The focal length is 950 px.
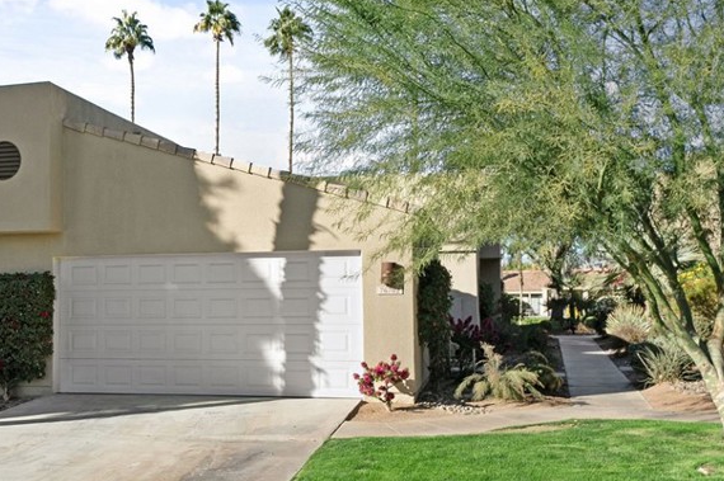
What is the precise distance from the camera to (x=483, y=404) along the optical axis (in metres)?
13.9

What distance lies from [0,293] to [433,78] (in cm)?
800

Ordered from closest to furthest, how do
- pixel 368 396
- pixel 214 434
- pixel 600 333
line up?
pixel 214 434 < pixel 368 396 < pixel 600 333

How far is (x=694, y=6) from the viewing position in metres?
9.10

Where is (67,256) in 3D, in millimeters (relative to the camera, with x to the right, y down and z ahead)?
(-4672, 263, 14688)

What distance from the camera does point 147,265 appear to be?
14.6 m

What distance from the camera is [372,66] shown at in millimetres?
9829

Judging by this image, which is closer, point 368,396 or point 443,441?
point 443,441

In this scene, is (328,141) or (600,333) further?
(600,333)

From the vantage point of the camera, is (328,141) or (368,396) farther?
(368,396)

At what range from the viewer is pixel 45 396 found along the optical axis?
47.0ft

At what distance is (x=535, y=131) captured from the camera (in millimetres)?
8729

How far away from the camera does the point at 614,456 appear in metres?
9.57

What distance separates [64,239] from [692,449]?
9.57m

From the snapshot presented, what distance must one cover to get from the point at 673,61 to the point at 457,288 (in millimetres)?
13915

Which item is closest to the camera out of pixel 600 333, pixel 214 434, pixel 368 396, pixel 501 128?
pixel 501 128

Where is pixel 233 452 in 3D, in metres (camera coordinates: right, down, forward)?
(-1.43, 2.35, 10.39)

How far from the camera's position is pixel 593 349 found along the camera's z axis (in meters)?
25.3

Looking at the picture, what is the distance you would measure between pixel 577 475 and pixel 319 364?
5936 millimetres

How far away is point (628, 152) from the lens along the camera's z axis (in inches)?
345

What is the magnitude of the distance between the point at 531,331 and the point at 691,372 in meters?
6.94

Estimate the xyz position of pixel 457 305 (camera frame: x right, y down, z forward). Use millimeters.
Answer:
(2165, 1484, 22076)

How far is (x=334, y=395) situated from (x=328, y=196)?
294 centimetres
